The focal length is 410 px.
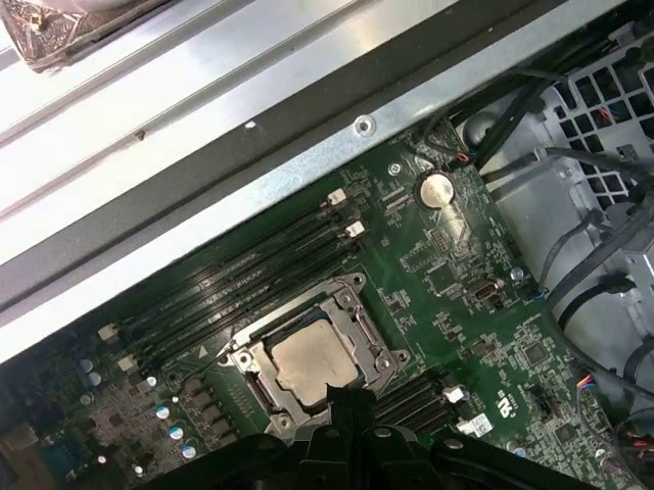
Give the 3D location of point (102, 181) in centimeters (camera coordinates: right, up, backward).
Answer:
(-14.6, 4.6, -26.4)

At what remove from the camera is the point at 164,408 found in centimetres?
23.9

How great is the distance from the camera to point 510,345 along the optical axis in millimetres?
259

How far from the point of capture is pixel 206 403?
0.246 meters

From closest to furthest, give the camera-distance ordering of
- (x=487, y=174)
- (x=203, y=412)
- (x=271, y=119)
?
(x=271, y=119), (x=203, y=412), (x=487, y=174)

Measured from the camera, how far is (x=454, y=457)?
4.16 inches

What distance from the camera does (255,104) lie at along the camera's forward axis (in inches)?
10.36

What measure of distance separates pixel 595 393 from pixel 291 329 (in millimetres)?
208

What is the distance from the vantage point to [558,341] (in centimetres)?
26.1

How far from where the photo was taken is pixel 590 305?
10.72 inches

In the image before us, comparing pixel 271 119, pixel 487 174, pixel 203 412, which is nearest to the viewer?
pixel 271 119

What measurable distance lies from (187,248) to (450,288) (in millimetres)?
196

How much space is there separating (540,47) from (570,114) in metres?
0.181

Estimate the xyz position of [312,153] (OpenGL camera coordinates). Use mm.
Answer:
(-3, 22, -93)

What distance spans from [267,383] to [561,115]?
0.245m

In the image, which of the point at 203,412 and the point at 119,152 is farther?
the point at 119,152

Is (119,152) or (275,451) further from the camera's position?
(119,152)

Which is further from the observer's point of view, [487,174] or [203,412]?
[487,174]

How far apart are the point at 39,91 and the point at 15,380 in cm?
17.9

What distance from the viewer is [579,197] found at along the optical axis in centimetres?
26.8

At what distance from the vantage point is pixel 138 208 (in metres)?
0.090

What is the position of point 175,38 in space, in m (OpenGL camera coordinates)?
(-0.096, 0.136, -0.257)

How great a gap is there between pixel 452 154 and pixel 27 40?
263 mm
